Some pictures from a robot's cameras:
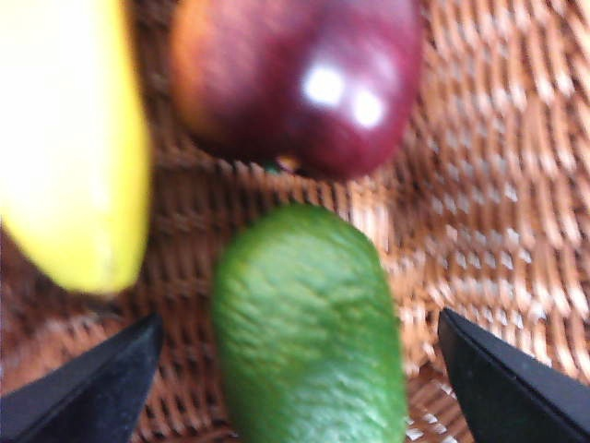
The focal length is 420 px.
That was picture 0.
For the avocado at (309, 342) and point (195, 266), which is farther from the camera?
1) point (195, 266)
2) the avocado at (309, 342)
1
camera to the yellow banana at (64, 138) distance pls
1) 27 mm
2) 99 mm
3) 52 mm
2
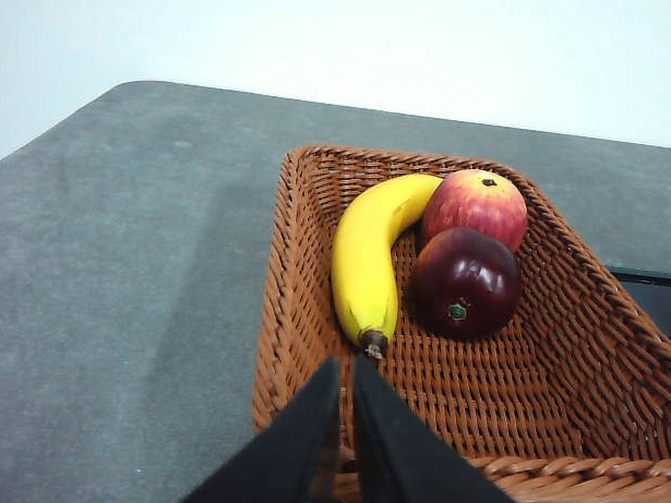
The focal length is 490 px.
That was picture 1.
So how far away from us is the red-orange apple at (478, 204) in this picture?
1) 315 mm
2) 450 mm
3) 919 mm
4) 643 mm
1
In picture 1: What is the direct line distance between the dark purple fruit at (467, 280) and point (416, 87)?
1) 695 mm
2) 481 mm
2
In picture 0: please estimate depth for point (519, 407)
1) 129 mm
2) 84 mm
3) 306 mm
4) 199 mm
2
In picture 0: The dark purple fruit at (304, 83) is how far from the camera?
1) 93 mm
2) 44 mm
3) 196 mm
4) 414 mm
1
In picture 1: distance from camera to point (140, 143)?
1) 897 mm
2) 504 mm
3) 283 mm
2
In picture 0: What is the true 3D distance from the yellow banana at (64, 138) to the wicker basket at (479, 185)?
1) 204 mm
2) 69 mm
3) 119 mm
3
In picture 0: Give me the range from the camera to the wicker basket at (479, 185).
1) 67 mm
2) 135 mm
2
